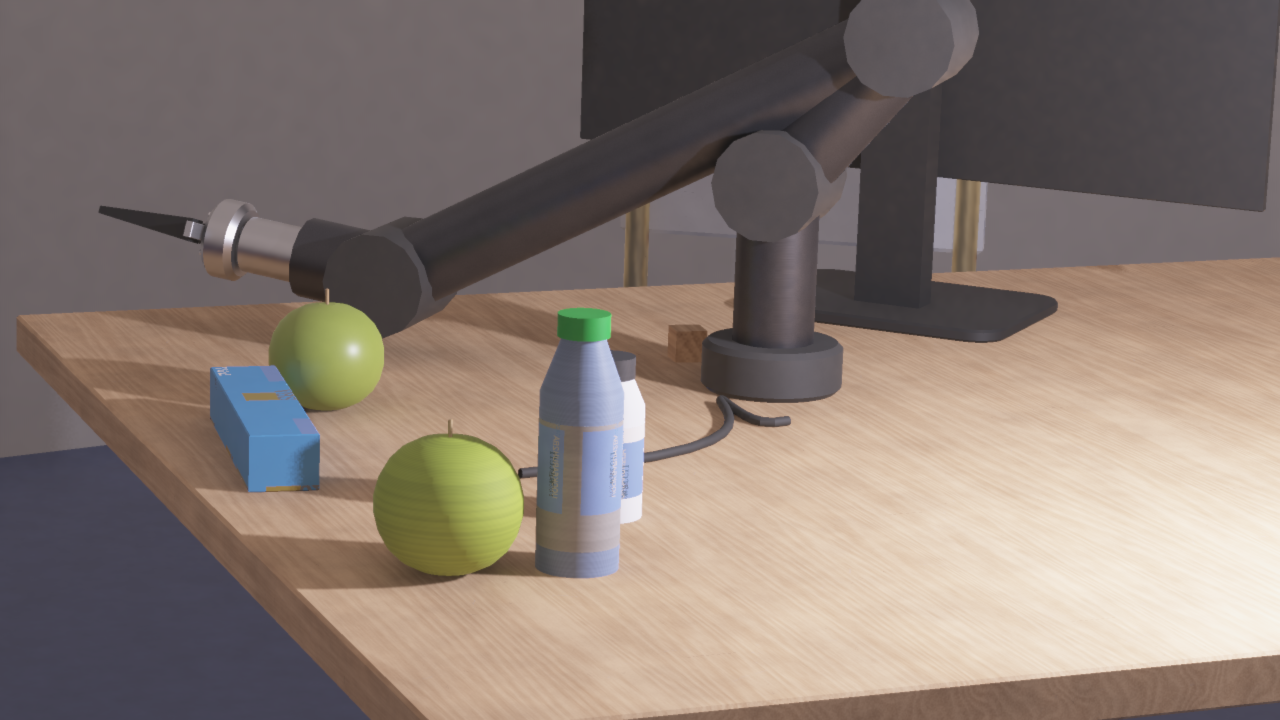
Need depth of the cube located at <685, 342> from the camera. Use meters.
2.37m.

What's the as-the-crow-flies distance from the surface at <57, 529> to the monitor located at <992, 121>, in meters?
They're about 2.65m apart.

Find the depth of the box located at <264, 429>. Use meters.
1.99m from the camera.

